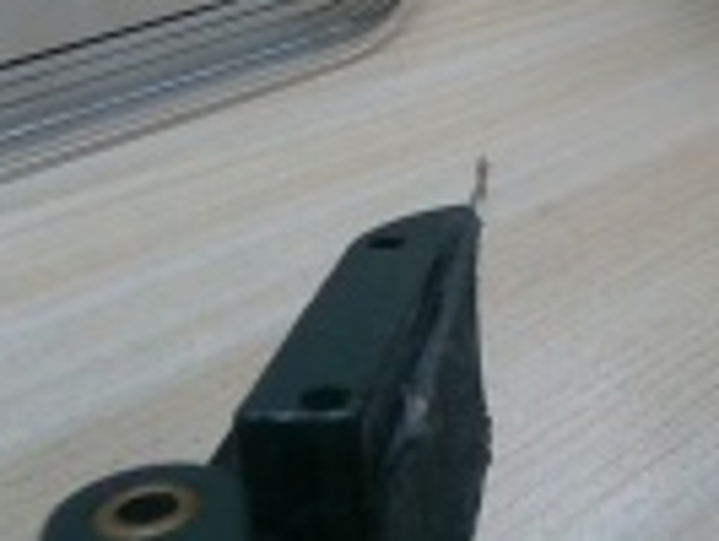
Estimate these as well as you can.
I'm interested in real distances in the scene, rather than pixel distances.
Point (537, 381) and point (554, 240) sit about 3 cm from each other.
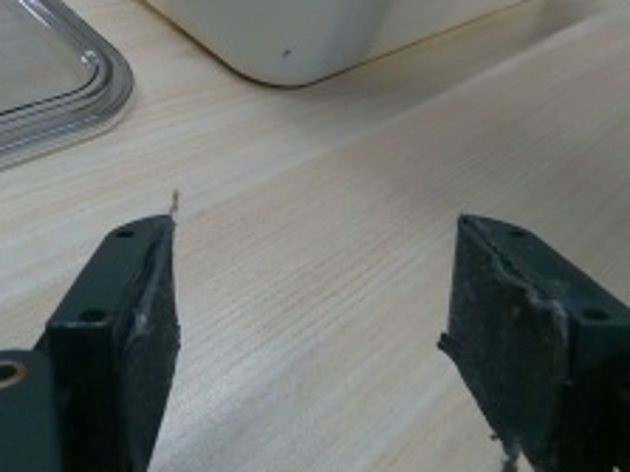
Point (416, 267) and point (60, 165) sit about 11 cm from each other.
